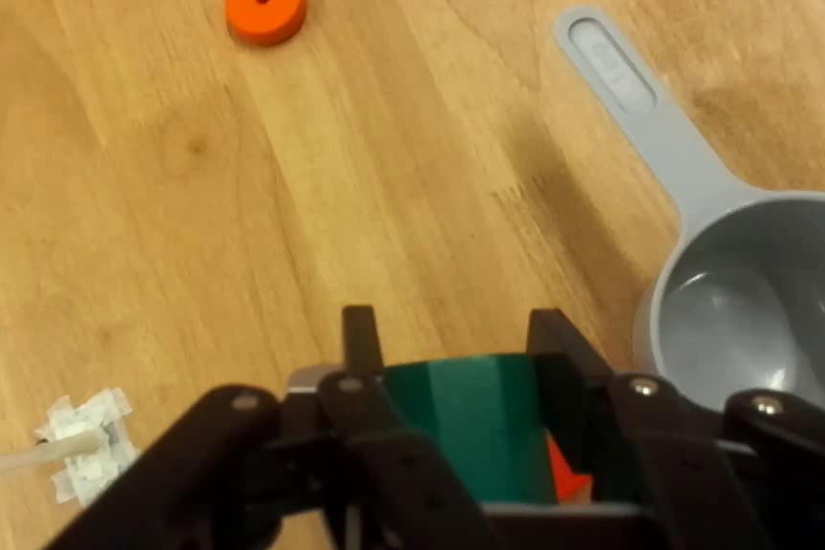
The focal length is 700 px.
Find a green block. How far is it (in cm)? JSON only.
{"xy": [463, 397], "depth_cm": 15.1}
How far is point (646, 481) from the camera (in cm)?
9.3
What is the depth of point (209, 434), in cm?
11.0
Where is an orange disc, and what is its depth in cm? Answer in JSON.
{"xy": [264, 6], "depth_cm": 31.4}
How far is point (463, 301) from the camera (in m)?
0.284
